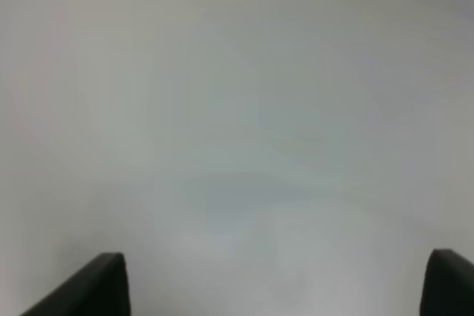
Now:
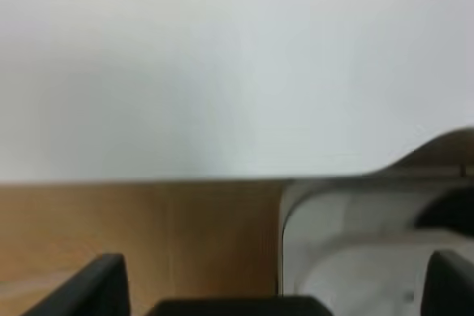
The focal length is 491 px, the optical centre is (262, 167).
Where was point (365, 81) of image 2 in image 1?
out of view
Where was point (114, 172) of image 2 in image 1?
out of view
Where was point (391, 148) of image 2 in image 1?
out of view
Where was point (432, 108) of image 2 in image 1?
out of view
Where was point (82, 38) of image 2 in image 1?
out of view
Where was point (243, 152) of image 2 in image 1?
out of view
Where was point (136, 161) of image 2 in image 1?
out of view
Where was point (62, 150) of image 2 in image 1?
out of view
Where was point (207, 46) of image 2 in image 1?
out of view
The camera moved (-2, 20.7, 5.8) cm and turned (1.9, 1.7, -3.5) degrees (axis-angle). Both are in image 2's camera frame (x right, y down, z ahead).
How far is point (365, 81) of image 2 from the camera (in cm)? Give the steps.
In image 1: out of view, so can't triangulate
Depth ≈ 21.9 cm
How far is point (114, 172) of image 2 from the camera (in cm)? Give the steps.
In image 1: out of view, so can't triangulate
Depth ≈ 22.5 cm
